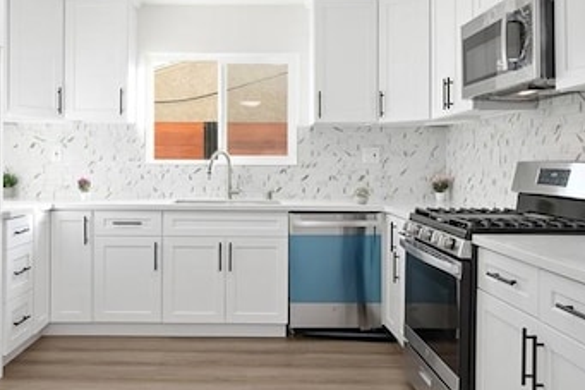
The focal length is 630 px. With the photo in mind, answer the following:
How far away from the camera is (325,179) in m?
4.91

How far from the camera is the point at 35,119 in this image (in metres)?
4.11

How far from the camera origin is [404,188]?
4.93m

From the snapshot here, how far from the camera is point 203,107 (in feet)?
16.1

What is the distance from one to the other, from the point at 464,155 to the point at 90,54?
271cm

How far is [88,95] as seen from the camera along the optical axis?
14.1 feet

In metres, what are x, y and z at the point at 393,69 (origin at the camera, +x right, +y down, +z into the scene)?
(0.68, -0.86, 4.37)

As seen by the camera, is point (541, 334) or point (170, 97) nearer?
point (541, 334)

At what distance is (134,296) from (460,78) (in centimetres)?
246

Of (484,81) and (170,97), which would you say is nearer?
(484,81)

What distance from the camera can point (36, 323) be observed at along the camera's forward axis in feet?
12.9

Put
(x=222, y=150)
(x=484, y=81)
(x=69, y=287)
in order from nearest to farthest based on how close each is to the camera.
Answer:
(x=484, y=81) < (x=69, y=287) < (x=222, y=150)

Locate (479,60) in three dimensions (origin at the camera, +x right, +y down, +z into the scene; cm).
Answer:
(90, -66, 315)

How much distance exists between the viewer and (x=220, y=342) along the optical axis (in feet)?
13.8

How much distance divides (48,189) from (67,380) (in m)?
1.74

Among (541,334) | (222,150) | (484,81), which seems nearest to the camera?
(541,334)

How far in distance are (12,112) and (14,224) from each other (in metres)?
0.84

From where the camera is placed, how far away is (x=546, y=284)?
6.88ft

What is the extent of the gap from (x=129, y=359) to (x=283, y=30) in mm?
2655

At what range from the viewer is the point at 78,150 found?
4.67 m

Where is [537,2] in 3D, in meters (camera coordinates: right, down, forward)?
(0.97, -0.77, 2.57)

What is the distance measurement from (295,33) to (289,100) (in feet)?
1.70

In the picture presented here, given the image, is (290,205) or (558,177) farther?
(290,205)
